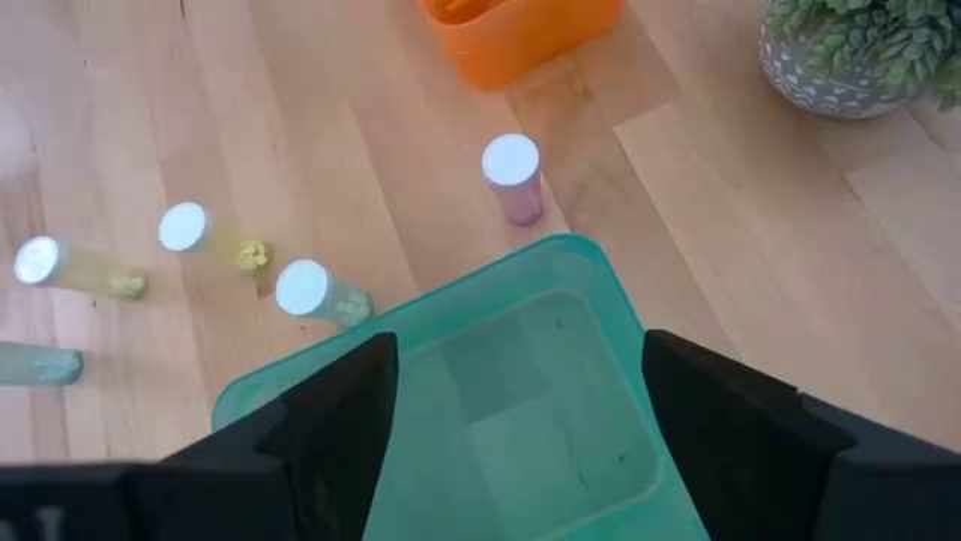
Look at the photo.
1. Please identify whether the small pink bottle near [512, 157] or the teal bin near [529, 459] is closer to the gripper's fingertips.
The small pink bottle
2. Which horizontal direction in the frame should the gripper slide to line up with the white-topped bottle near [319, 298]?
Left
3. If the robot picked up the small pink bottle near [512, 157] and carried it over to the white-topped bottle near [319, 298], would it move up or down in the image?
Down
